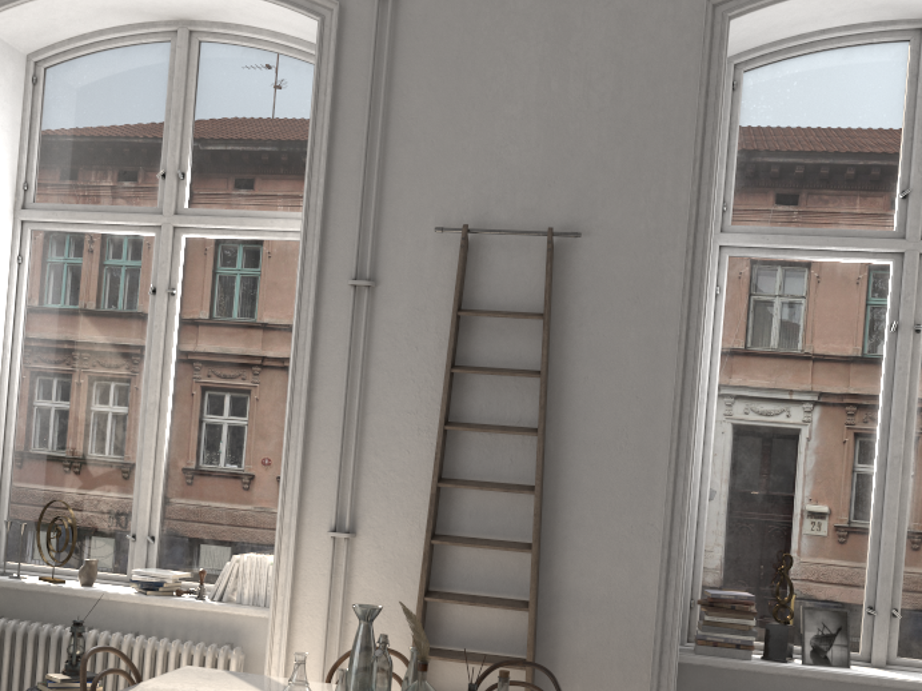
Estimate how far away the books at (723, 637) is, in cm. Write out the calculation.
Edge pixels: (696, 637), (756, 638)
Real size ≈ 27.0 cm
Apparent size = √((756 − 696)² + (638 − 637)²) = 60 px
Focal length ≈ 1180 px
Depth = focal length × real size / apparent size = 1180 × 27.0 / 60 = 531.0 cm
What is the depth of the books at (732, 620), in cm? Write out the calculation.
Edge pixels: (702, 620), (756, 621)
Real size ≈ 24.8 cm
Apparent size = √((756 − 702)² + (621 − 620)²) = 54 px
Depth = focal length × real size / apparent size = 1180 × 24.8 / 54 = 541.9 cm
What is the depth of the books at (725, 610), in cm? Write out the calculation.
Edge pixels: (700, 608), (757, 612)
Real size ≈ 26.0 cm
Apparent size = √((757 − 700)² + (612 − 608)²) = 57 px
Depth = focal length × real size / apparent size = 1180 × 26.0 / 57 = 538.2 cm
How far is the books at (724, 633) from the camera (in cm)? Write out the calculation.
Edge pixels: (698, 633), (756, 634)
Real size ≈ 26.9 cm
Apparent size = √((756 − 698)² + (634 − 633)²) = 58 px
Depth = focal length × real size / apparent size = 1180 × 26.9 / 58 = 547.3 cm
